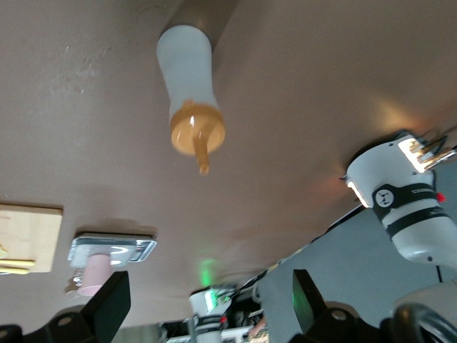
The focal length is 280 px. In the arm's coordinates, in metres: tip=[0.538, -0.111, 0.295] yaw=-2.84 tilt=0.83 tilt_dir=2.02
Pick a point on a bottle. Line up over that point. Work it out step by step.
Bottle: pixel (186, 86)
Going straight down, the gripper lands at: (181, 42)
Error right in the picture ≈ -0.001 m
Error up in the picture ≈ -0.009 m
Picture right, in the arm's axes = (cos(yaw), sin(yaw)) = (cos(-2.84), sin(-2.84)) = (-0.955, -0.297)
Picture up, in the arm's axes = (-sin(yaw), cos(yaw)) = (0.297, -0.955)
Move = error right × picture right + error up × picture up = -0.001 × (-0.955, -0.297) + (-0.009) × (0.297, -0.955) = (-0.002, 0.009) m
Goal = tip + move = (0.538, -0.111) + (-0.002, 0.009) = (0.536, -0.102) m
Distance to move = √((-0.002)² + 0.009²) = 0.009 m
Lined up already (within 0.02 m)? 0.009 < 0.02, so yes
